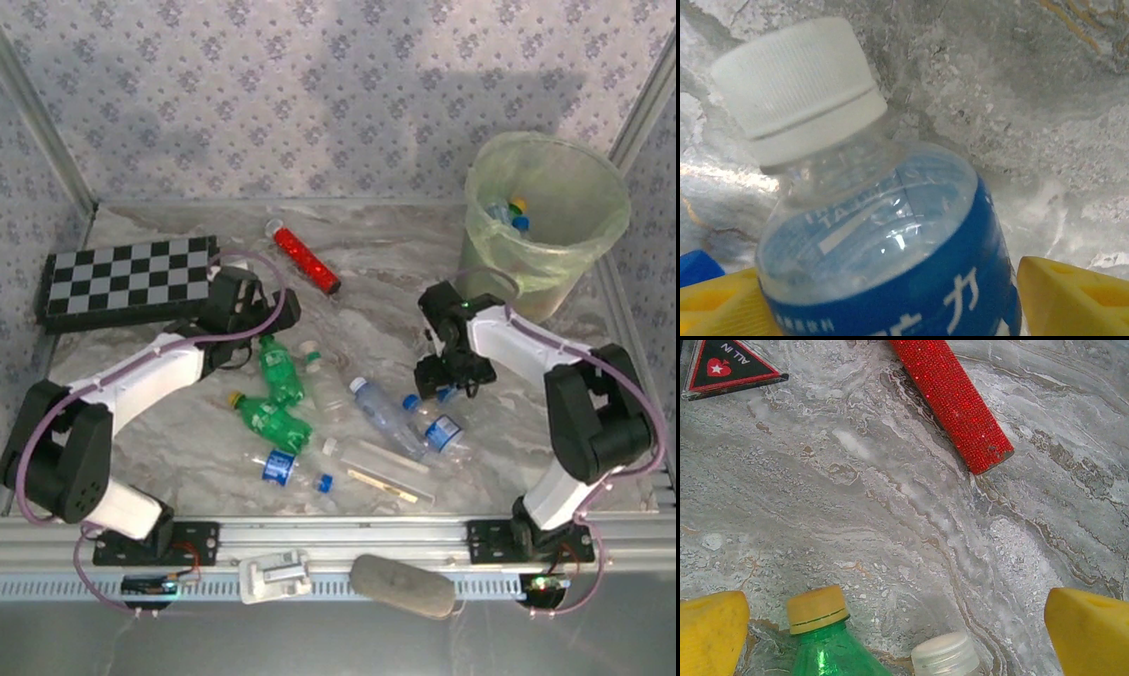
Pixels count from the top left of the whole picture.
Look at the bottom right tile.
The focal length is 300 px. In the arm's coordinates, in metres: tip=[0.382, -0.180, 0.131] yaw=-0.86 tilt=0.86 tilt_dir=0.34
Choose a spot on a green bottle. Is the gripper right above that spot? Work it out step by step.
Green bottle: pixel (823, 646)
Spot straight below the gripper: (842, 603)
Offset right in the picture: about -0.009 m
Offset up in the picture: about -0.019 m
Picture right, in the arm's axes = (cos(yaw), sin(yaw)) = (cos(-0.86), sin(-0.86)) = (0.652, -0.758)
Picture up, in the arm's axes = (-sin(yaw), cos(yaw)) = (0.758, 0.652)
Move = offset right * picture right + offset up * picture up = -0.009 * (0.652, -0.758) + (-0.019) * (0.758, 0.652) = (-0.020, -0.006) m
Target = tip + move = (0.382, -0.180) + (-0.020, -0.006) = (0.362, -0.186) m
Length of the move = sqrt((-0.020)^2 + (-0.006)^2) = 0.021 m
Lined up (within 0.02 m)? 0.021 >= 0.02, so no
